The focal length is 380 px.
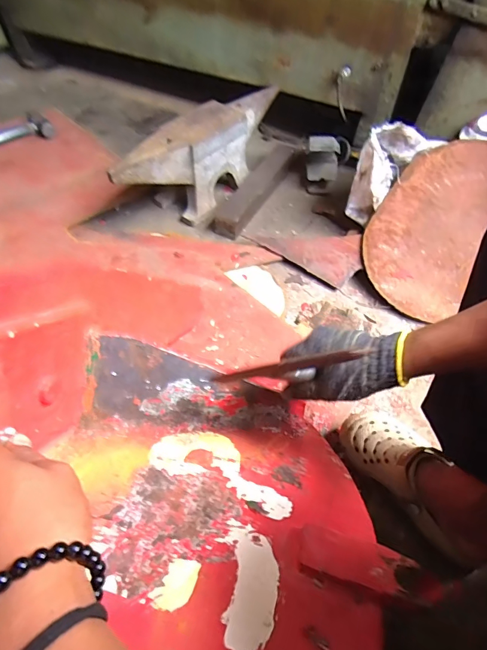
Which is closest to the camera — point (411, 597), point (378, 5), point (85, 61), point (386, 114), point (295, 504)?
point (411, 597)

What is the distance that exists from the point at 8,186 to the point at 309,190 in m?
0.935

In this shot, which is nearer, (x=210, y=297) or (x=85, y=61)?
(x=210, y=297)

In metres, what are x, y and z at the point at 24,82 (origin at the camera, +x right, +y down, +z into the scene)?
(-1.001, -1.108, 1.759)

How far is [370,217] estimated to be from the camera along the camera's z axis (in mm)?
1057

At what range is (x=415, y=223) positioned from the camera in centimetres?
97.3

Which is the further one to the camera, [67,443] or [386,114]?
[386,114]

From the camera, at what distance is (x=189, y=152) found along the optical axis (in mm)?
1009

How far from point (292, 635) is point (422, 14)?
46.67 inches

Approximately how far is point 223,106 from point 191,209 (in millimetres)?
297

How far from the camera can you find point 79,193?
116.1cm

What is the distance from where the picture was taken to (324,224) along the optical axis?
1.127 m

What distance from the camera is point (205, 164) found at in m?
1.068

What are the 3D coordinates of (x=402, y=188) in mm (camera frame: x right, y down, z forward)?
(417, -357, 1008)

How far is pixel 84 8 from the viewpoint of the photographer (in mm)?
1431

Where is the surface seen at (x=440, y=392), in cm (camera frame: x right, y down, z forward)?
(27.1, 9.2, 52.8)

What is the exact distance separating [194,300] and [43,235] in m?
0.547

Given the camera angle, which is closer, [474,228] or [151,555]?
[151,555]

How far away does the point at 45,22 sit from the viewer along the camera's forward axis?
1.573 meters

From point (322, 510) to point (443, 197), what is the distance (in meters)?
0.876

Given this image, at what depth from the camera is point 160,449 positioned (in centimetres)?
45.2

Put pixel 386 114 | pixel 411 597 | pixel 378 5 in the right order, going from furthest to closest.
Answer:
pixel 386 114 > pixel 378 5 > pixel 411 597

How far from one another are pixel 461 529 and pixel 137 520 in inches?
16.83
